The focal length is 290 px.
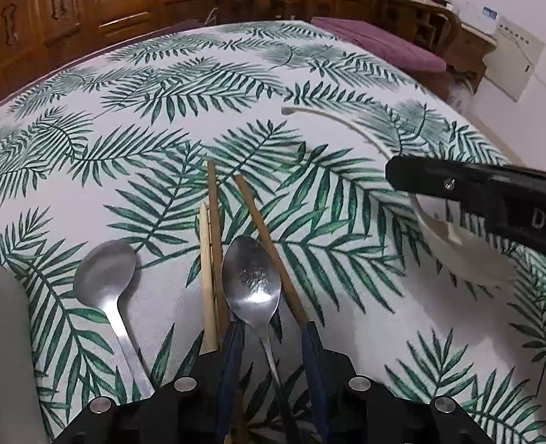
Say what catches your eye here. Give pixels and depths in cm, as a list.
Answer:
- chopsticks (213, 232): 16.3 cm
- spoon (105, 276): 14.0 cm

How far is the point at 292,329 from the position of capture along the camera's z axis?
0.434 feet

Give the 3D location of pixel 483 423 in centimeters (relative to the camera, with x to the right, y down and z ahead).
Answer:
(12.2, 10.9, 9.6)

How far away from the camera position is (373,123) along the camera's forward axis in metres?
0.254

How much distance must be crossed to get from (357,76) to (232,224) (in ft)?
0.945

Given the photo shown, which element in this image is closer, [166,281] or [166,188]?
[166,281]

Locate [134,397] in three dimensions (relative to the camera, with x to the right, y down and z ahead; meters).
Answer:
(-0.067, 0.081, 0.104)

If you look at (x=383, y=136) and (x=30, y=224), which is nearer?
(x=30, y=224)

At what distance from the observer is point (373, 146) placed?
9.03 inches

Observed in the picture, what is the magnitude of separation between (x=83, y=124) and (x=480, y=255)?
0.354 meters

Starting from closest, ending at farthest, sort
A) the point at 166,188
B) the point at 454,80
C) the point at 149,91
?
the point at 166,188
the point at 149,91
the point at 454,80

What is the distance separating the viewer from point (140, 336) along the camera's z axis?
0.124 m

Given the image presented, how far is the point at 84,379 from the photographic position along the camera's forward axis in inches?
4.15

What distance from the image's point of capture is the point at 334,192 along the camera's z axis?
19.1cm

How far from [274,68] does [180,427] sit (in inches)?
14.24

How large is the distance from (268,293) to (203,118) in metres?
0.178

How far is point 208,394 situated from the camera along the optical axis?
0.070 m

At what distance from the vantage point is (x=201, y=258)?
15.1 centimetres
